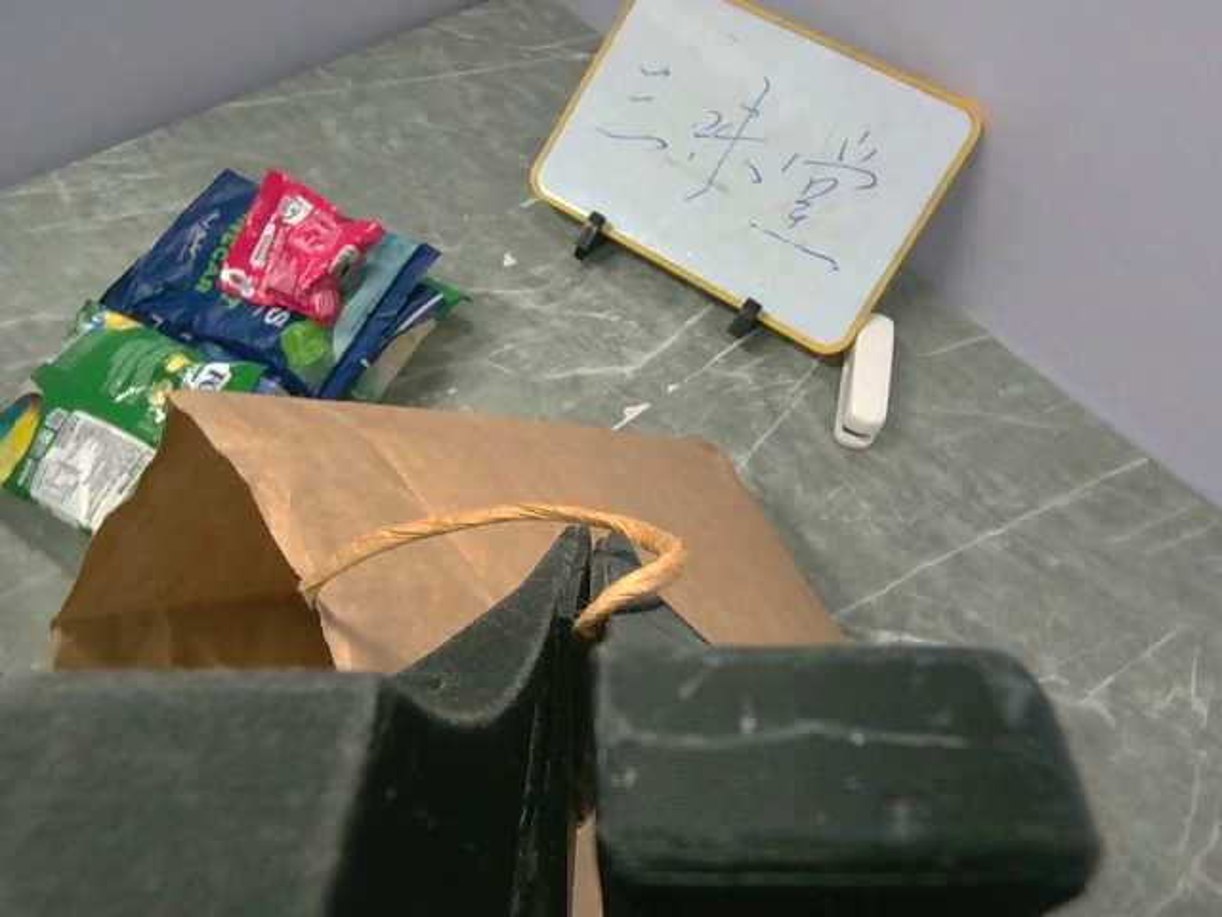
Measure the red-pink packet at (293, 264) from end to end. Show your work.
Actual span ≈ 7.9 cm
Endpoints: (274, 304), (326, 200)
Apparent span = √((326 - 274)² + (304 - 200)²) = 116 px
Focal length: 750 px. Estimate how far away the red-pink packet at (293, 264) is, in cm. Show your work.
Depth = focal length × actual span / apparent span = 750 × 7.9 / 116 = 51.1 cm
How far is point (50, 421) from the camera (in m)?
0.453
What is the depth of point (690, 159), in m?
0.595
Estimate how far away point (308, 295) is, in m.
0.486
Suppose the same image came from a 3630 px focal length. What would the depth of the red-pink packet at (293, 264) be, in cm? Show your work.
Depth = focal length × actual span / apparent span = 3630 × 7.9 / 116 = 247.2 cm
